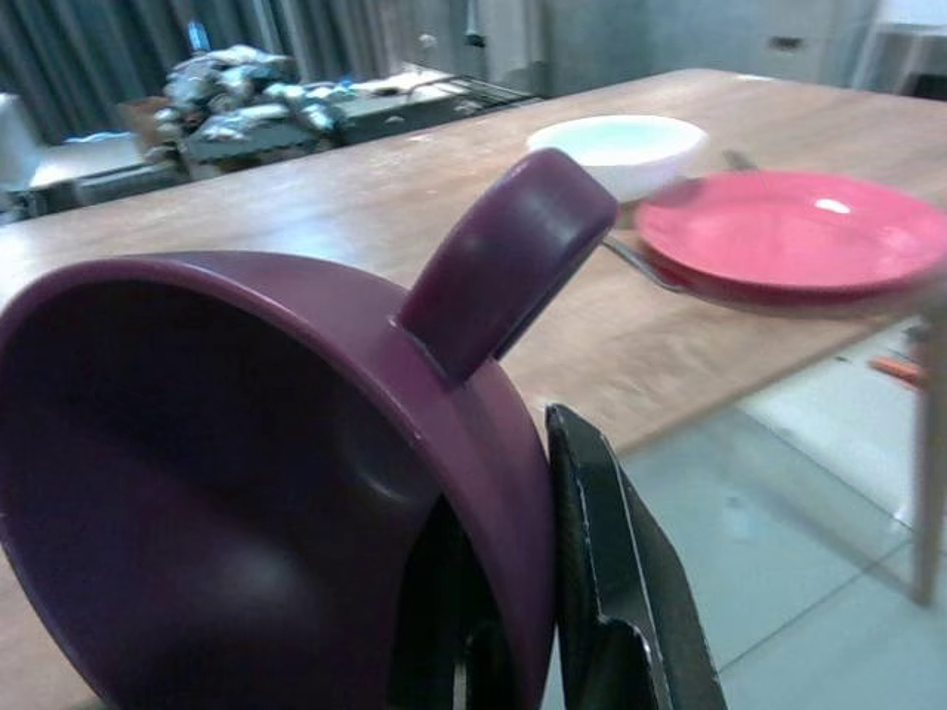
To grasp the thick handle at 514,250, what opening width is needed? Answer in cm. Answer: 1.4 centimetres
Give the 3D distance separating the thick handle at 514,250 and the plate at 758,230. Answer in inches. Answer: 17.5 inches
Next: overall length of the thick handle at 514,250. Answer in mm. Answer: 29 millimetres
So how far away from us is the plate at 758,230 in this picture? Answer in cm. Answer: 45.5 centimetres
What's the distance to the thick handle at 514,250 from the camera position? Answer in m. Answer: 0.070 metres
